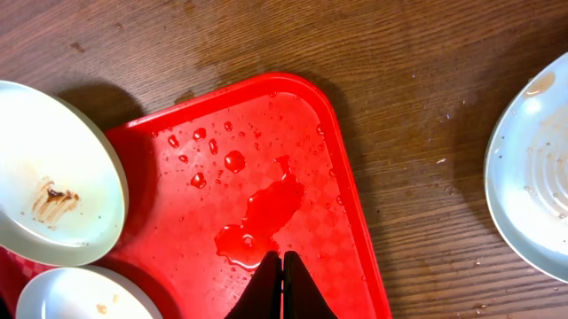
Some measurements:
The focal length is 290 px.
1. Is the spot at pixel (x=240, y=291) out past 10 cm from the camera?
Yes.
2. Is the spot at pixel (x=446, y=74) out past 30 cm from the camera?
No.
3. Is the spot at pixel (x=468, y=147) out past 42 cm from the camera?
No.
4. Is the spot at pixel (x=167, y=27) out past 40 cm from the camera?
No.
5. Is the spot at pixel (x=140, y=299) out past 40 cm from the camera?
No.
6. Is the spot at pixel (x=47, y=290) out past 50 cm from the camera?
No.
